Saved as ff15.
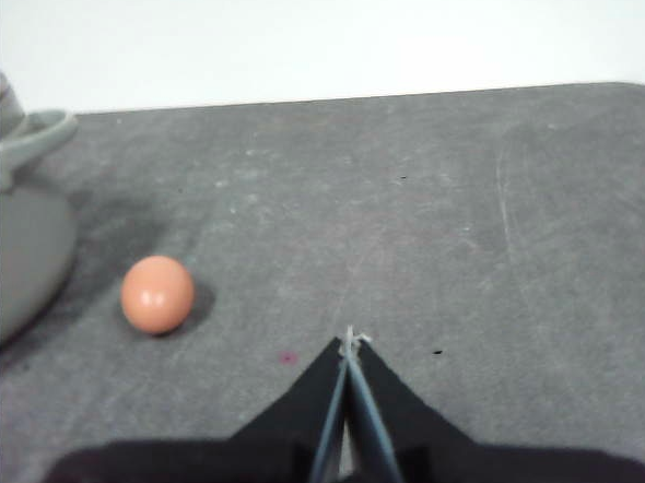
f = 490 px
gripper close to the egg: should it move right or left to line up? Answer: left
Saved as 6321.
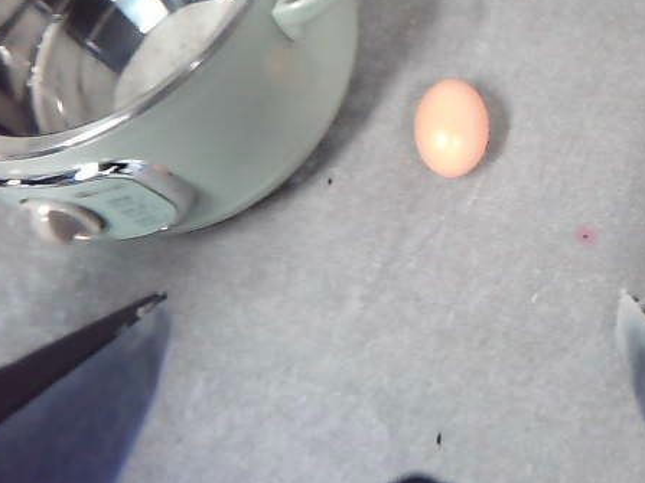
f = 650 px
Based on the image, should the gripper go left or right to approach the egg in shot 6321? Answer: right
